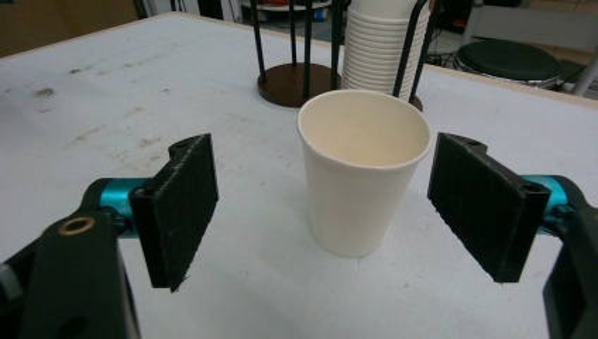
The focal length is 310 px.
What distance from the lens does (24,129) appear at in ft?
1.085

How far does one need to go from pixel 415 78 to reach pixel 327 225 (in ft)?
0.706

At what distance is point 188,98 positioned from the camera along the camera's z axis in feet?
1.245

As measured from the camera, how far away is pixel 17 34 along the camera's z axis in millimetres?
1421

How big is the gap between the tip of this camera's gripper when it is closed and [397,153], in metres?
0.099

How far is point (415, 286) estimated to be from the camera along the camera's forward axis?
0.190 m

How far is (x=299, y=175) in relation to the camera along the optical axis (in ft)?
0.879

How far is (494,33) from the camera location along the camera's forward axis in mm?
1575

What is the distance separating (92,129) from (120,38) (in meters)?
0.315

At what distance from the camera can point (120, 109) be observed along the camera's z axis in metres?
0.359

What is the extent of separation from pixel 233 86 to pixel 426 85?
252mm

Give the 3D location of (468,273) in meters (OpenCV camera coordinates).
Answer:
(0.110, 0.067, 0.196)

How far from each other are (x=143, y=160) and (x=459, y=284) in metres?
0.277

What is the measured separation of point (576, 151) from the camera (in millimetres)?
289

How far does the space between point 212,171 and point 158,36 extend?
0.567m

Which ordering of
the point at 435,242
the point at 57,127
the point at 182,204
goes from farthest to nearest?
the point at 57,127 > the point at 435,242 > the point at 182,204

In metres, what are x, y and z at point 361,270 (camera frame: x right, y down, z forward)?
(0.041, 0.066, 0.199)

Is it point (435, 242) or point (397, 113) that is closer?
point (397, 113)

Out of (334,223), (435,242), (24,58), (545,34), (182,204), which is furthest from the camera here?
(545,34)

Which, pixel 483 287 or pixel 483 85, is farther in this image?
pixel 483 85

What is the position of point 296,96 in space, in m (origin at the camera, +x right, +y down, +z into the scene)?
(-0.002, -0.084, 0.357)

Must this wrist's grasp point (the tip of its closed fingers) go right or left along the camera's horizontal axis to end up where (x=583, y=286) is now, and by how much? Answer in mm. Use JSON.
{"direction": "right", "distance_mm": 43}

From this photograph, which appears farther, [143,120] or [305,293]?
[143,120]

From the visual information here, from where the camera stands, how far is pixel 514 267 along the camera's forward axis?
0.075 meters

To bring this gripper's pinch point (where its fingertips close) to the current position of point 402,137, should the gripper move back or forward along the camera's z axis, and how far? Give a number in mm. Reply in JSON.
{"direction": "forward", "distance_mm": 76}

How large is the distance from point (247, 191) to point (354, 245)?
103 millimetres

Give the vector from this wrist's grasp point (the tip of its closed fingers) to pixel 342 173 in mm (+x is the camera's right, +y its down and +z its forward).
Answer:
(13, -5, 40)
